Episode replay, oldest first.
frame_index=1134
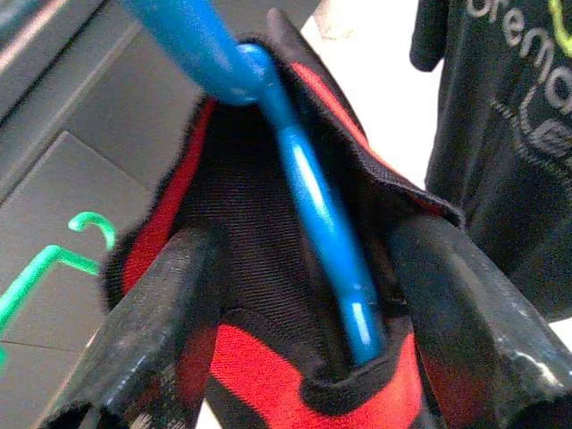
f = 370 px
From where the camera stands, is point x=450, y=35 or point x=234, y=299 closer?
Point x=234, y=299, it seems.
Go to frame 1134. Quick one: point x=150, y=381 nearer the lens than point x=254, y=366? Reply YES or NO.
YES.
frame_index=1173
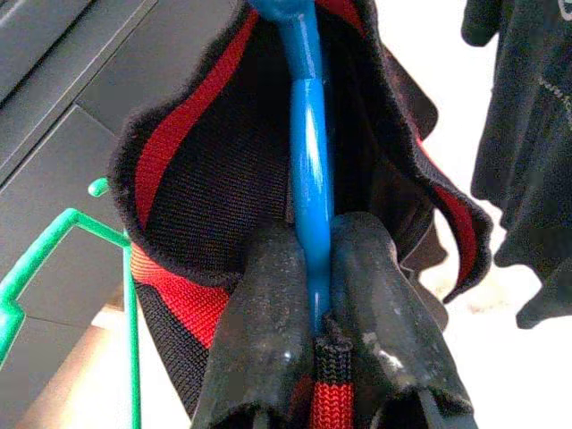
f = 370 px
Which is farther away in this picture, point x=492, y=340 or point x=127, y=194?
point x=492, y=340
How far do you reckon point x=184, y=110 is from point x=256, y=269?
~37mm
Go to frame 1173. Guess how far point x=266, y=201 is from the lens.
Point x=266, y=201 sits about 109mm away.
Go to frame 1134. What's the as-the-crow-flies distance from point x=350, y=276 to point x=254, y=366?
Just about 39mm.
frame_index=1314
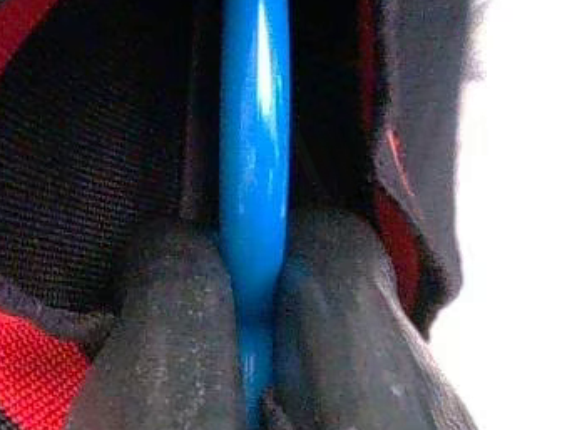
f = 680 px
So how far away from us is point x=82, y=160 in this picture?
Roughly 97mm.
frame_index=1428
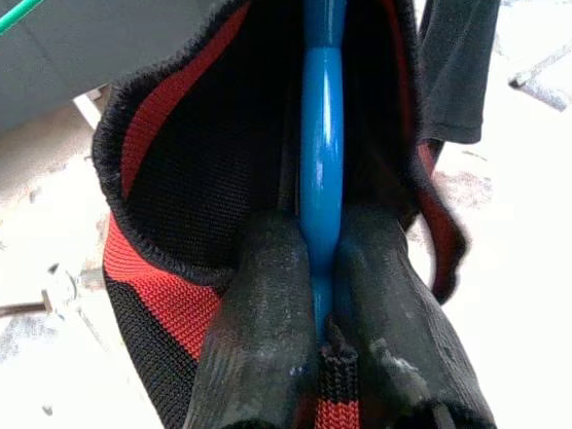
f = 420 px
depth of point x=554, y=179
I'd say 895mm.
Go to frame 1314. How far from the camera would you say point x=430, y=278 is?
The camera is 98mm from point x=430, y=278.
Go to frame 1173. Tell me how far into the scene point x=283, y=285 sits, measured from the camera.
Roughly 65mm from the viewpoint.
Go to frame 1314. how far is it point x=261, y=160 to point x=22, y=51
It's about 33mm.
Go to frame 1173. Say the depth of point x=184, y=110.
Maybe 76mm.
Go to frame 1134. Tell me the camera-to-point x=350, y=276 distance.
99mm or so.
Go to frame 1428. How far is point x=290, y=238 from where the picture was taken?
The camera is 79mm from point x=290, y=238.
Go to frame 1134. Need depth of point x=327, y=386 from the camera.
That's 93mm.
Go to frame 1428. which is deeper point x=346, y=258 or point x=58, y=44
Point x=58, y=44 is farther.
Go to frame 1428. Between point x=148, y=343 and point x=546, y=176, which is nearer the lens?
Point x=148, y=343 is closer.
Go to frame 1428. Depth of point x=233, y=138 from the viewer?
Around 103mm.
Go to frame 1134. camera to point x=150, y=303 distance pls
The depth is 63mm.
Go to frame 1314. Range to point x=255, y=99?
87mm, roughly.
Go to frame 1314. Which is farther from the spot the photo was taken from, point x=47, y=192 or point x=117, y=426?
point x=47, y=192
